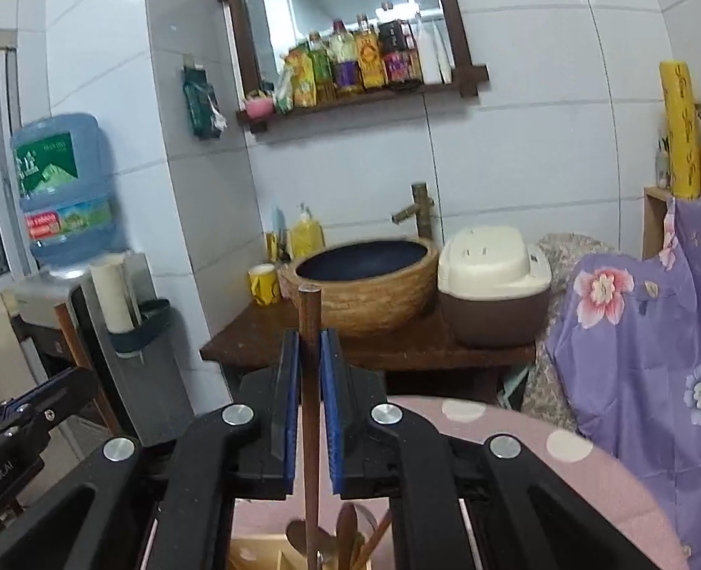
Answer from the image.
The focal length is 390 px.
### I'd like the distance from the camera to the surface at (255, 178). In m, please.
Maybe 1.211 meters.

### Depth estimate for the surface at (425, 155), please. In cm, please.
The camera is 106.3 centimeters from the surface at (425, 155).

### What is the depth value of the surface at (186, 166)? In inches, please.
Depth: 35.1 inches.

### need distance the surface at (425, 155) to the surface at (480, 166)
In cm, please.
Straight line: 16.4 centimeters.

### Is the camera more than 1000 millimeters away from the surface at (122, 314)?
No

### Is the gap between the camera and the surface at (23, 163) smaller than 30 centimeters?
No

